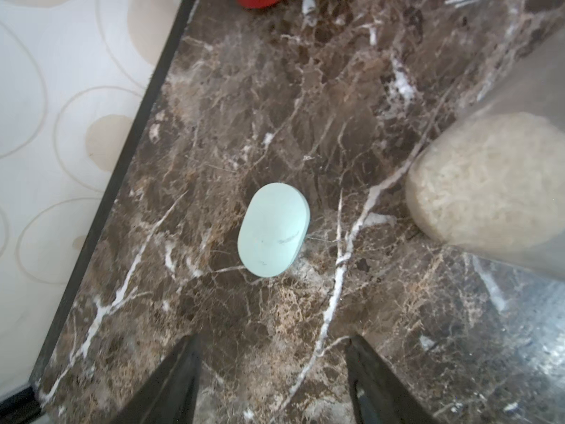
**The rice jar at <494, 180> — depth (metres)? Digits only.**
0.112

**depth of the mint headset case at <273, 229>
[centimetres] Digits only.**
15.1

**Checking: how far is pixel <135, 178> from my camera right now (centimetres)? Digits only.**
21.5

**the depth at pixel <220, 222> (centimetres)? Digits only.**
19.0

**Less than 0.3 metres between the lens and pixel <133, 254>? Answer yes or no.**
yes

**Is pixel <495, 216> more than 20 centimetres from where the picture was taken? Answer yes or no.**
no

